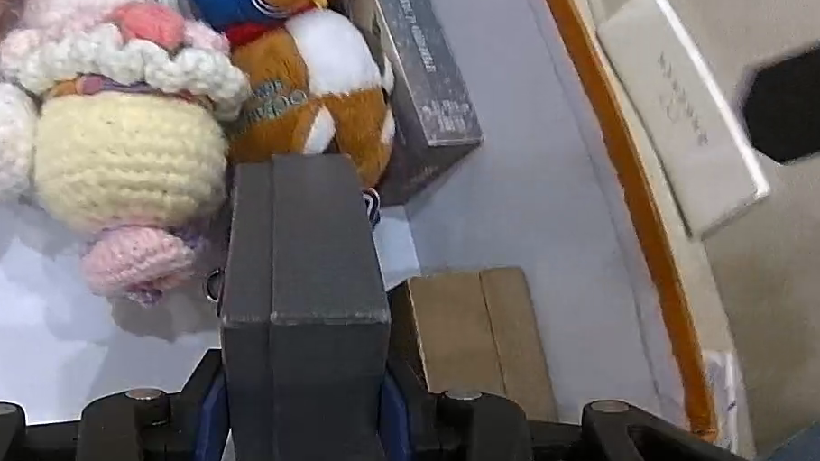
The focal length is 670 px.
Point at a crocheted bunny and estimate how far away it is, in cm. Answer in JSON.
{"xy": [114, 109], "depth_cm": 16.6}
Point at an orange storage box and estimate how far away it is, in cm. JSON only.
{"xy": [545, 115], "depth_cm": 19.4}
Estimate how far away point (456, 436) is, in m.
0.102
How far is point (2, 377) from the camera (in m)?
0.192
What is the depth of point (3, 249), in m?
0.205
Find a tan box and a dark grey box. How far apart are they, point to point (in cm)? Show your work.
Tan box: at (474, 335), depth ≈ 19.1 cm
Dark grey box: at (306, 290), depth ≈ 12.0 cm
Difference across the image ≈ 5.4 cm
Depth difference = 19.1 - 12.0 = 7.1 cm
Straight-line distance = √(difference across the image² + depth difference²) = √(5.4² + 7.1²) = 8.9 cm
